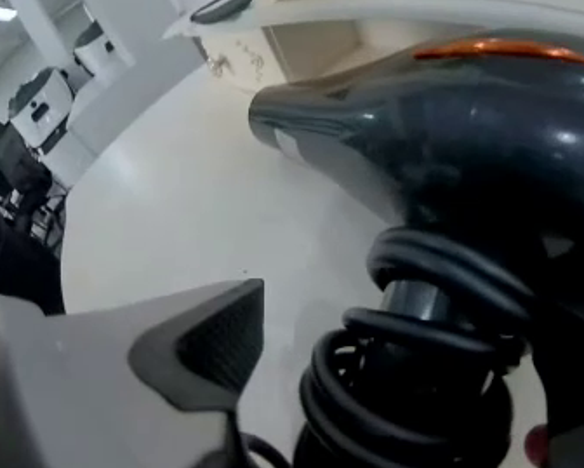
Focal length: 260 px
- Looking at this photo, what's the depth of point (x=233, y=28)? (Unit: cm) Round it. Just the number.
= 17
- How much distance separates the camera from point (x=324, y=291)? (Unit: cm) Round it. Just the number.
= 16
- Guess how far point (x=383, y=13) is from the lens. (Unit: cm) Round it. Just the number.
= 9
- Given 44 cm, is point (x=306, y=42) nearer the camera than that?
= Yep
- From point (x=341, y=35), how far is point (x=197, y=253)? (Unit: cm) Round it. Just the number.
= 24
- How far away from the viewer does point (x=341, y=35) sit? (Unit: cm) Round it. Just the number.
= 21
